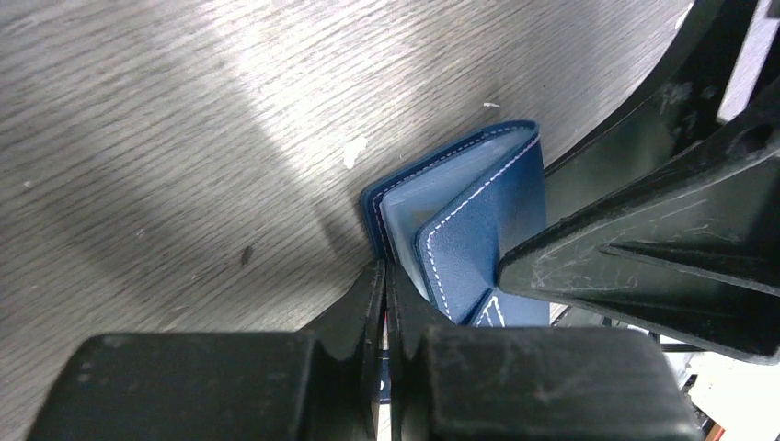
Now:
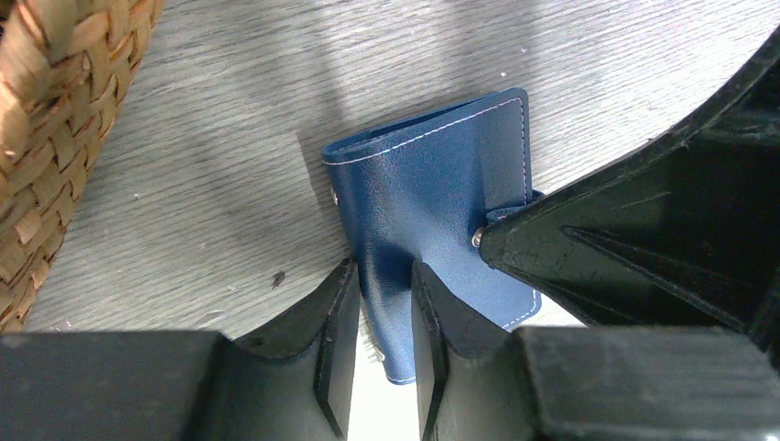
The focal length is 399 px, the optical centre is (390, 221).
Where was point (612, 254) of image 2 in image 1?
moved
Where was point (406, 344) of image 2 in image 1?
hidden
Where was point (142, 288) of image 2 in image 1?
[74, 301]
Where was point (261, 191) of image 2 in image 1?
[201, 151]
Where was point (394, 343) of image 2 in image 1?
hidden
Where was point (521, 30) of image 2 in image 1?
out of view
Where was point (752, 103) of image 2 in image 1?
moved
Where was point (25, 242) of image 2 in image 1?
out of view
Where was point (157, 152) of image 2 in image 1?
[42, 120]
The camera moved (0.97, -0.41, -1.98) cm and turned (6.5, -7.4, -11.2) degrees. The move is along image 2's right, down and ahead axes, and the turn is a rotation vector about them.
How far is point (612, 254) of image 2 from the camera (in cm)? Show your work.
Same point in image 1: it moved, so can't triangulate
Depth by eye ≈ 10.7 cm
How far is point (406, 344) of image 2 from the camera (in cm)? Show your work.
Same point in image 1: hidden, so can't triangulate
Depth by eye ≈ 15.8 cm
